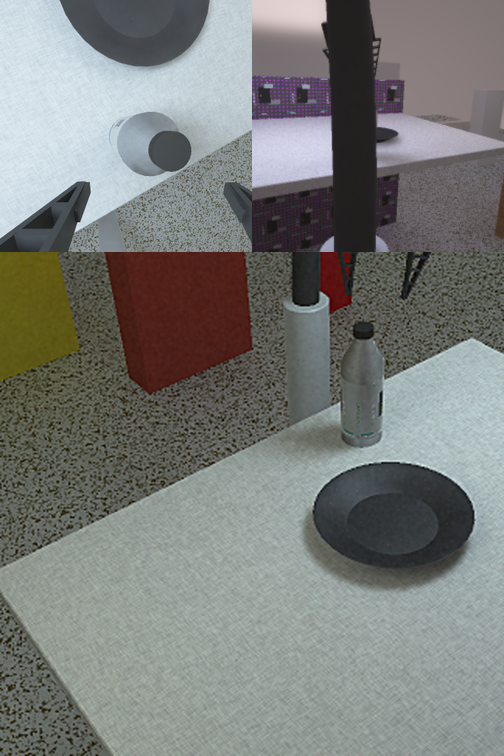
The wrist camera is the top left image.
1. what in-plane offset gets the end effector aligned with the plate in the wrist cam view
0.017 m left, 0.136 m up
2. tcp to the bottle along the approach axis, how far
0.041 m
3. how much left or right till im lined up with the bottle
0.005 m right
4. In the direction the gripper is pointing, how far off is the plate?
0.278 m
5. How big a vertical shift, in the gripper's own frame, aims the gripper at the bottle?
0.006 m up
